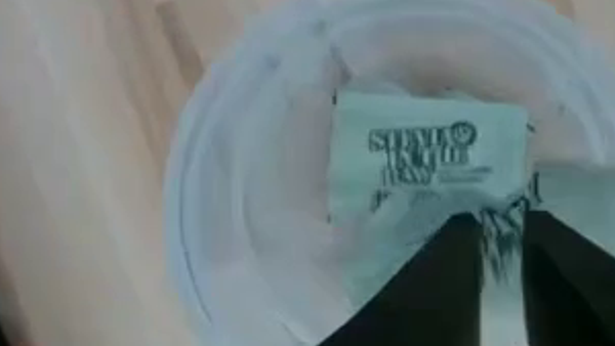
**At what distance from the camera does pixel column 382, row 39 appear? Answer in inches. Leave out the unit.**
5.2

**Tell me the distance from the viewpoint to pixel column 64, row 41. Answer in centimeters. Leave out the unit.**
24.3

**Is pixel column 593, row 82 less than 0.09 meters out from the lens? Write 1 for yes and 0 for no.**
0

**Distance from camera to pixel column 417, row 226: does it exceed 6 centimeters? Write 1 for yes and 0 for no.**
1

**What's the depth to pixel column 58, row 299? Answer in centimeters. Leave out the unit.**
25.7

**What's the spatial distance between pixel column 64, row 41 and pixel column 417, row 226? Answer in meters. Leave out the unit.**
0.167

